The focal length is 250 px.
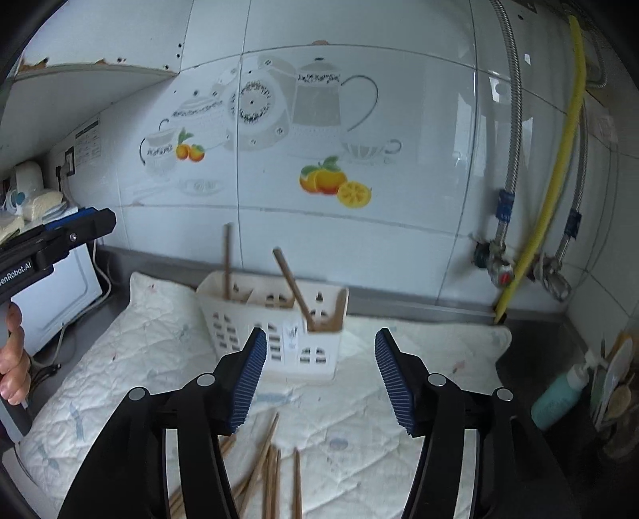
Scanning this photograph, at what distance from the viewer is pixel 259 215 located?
14.24 inches

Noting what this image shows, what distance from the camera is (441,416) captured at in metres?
0.06

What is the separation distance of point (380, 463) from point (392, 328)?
203 mm

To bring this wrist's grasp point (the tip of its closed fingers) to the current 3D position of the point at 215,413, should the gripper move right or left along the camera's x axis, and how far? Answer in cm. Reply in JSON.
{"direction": "left", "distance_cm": 3.4}

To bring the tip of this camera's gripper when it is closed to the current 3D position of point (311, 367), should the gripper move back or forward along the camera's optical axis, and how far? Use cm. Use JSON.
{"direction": "forward", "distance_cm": 20.0}

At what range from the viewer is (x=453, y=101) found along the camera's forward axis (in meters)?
0.23

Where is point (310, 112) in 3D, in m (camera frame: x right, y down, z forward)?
(-0.011, -0.210, 0.275)

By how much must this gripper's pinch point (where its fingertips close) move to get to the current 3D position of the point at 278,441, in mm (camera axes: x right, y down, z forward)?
(-52, 180, 127)

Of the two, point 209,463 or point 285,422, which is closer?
point 209,463

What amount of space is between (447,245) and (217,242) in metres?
0.37

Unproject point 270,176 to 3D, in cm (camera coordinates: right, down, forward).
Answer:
(-6.9, -13.6, 32.9)

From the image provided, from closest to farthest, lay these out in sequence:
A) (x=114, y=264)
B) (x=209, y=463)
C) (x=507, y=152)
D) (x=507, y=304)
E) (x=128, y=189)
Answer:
1. (x=209, y=463)
2. (x=507, y=152)
3. (x=507, y=304)
4. (x=128, y=189)
5. (x=114, y=264)

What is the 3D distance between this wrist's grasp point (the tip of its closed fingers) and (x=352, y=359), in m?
0.29

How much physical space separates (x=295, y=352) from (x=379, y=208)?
22.4 centimetres

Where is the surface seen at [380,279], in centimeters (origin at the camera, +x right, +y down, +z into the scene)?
(9.5, 1.2, 37.1)

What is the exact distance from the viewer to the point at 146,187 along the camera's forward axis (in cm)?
37.5

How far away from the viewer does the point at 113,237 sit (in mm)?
462

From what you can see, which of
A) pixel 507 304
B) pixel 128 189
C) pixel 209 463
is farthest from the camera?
pixel 128 189

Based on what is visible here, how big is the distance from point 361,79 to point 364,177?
137 mm

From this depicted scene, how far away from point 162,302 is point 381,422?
18.50 inches

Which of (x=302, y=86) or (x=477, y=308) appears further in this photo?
(x=477, y=308)

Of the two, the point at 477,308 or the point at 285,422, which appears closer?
the point at 285,422

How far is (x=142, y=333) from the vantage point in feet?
1.27

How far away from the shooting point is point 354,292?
38.1 cm

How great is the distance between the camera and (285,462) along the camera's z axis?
230mm

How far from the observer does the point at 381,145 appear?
0.917ft

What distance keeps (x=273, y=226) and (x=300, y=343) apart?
17.7 centimetres
